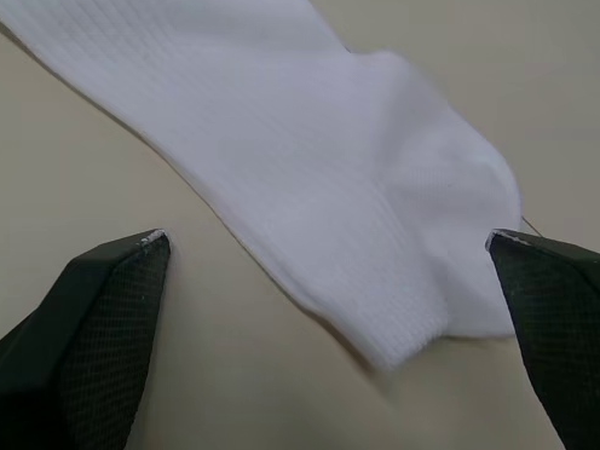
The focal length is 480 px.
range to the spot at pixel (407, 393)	4.4 inches
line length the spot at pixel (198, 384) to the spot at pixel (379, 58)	4.7 inches
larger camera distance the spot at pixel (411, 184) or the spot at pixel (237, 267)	the spot at pixel (411, 184)
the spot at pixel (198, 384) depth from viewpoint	3.7 inches
